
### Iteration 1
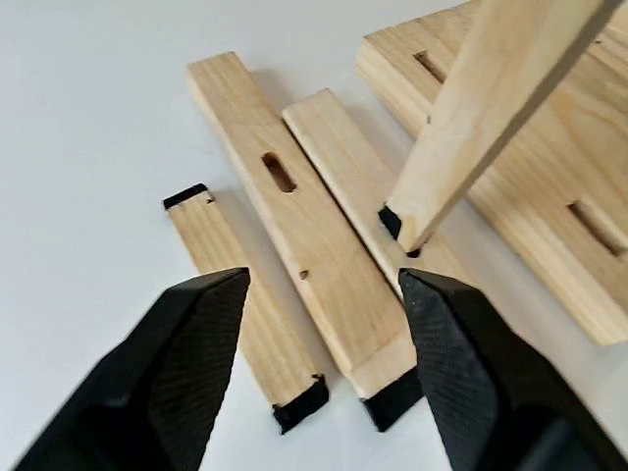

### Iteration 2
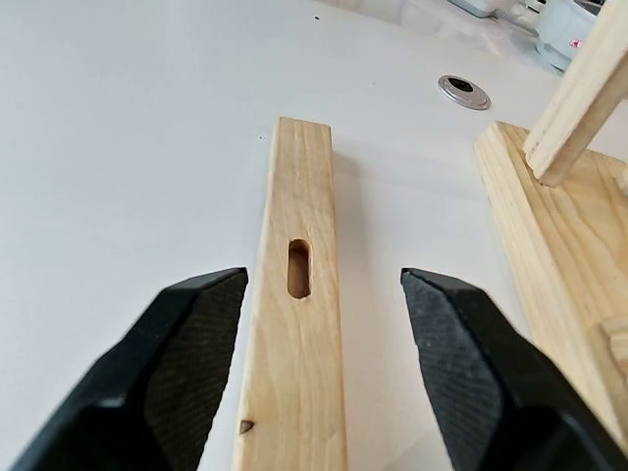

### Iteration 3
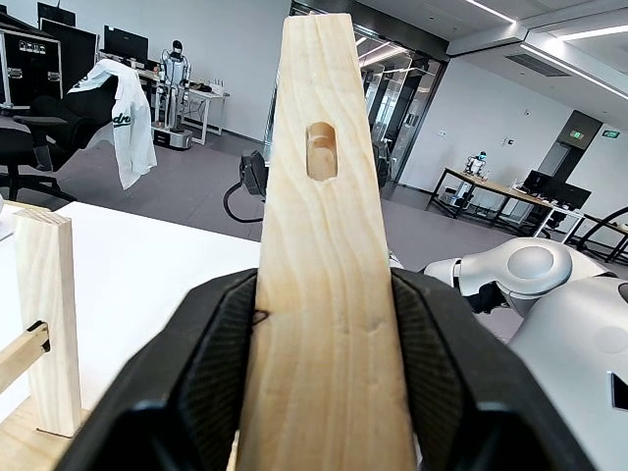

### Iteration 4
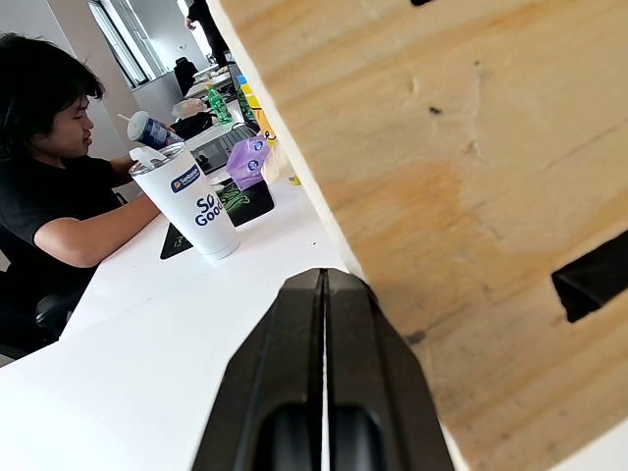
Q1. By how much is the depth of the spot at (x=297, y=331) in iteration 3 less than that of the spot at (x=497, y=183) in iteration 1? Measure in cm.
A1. 10.3

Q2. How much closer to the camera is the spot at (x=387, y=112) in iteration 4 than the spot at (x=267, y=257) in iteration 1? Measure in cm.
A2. 7.9

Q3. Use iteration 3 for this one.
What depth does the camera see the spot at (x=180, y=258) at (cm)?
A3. 63.0

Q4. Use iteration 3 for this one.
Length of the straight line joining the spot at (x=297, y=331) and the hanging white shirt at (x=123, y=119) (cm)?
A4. 228.7

